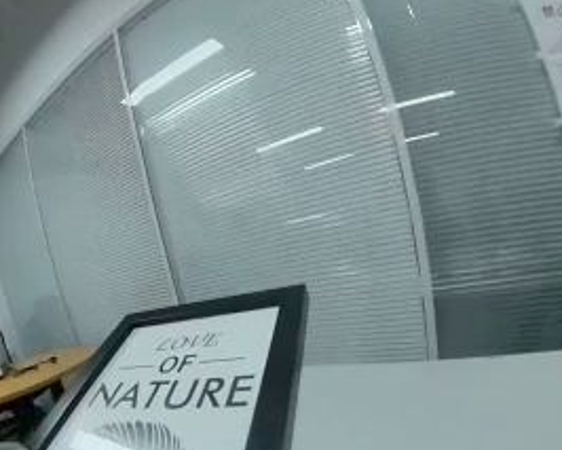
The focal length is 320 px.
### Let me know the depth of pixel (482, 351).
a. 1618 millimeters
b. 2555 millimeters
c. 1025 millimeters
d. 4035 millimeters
c

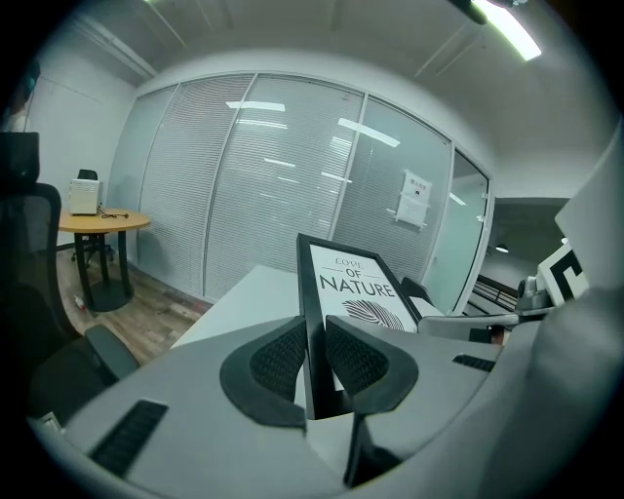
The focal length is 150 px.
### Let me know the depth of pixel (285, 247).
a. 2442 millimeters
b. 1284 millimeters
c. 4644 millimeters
b

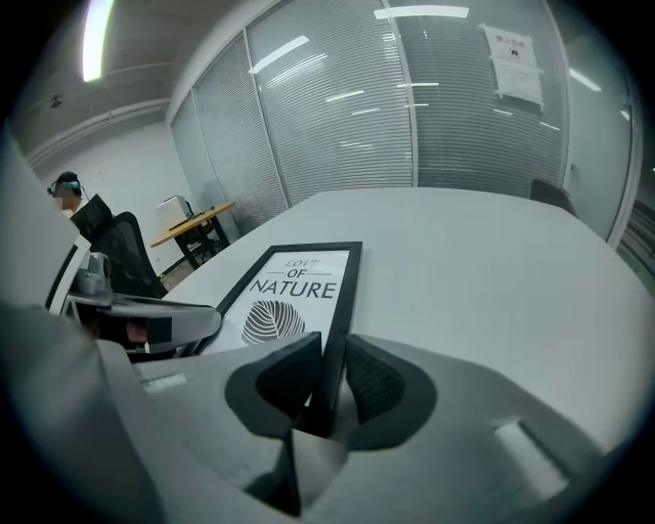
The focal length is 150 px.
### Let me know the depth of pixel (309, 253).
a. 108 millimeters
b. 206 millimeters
b

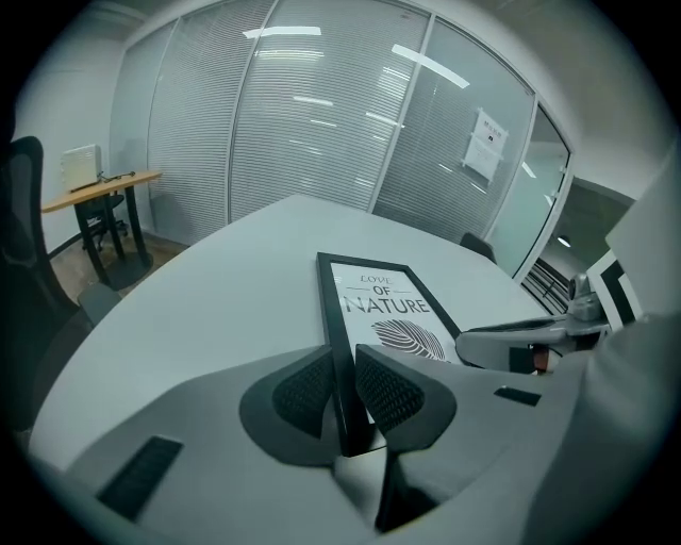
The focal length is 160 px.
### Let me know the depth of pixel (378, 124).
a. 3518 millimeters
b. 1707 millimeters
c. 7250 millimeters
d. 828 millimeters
d

